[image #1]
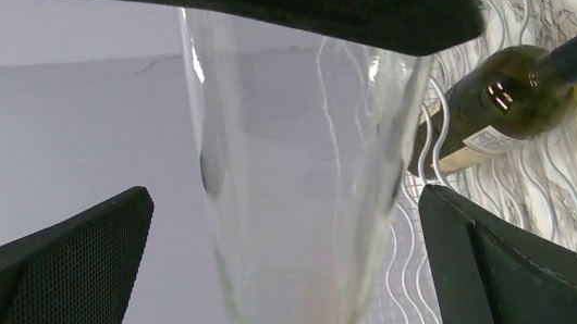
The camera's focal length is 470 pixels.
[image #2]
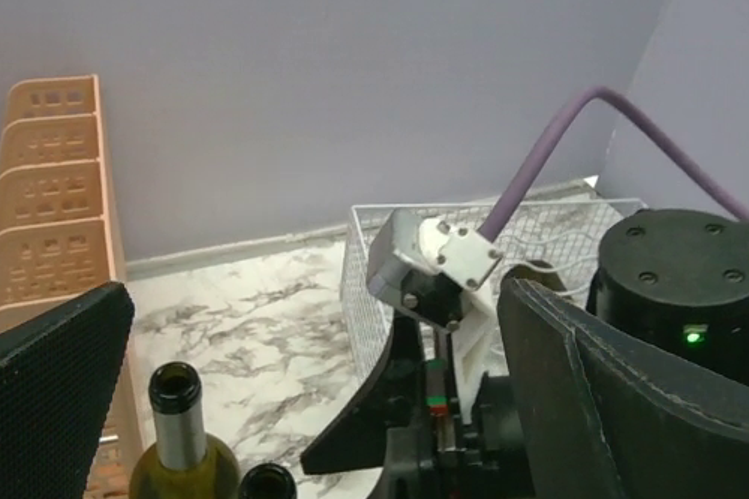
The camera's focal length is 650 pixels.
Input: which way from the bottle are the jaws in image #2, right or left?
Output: Right
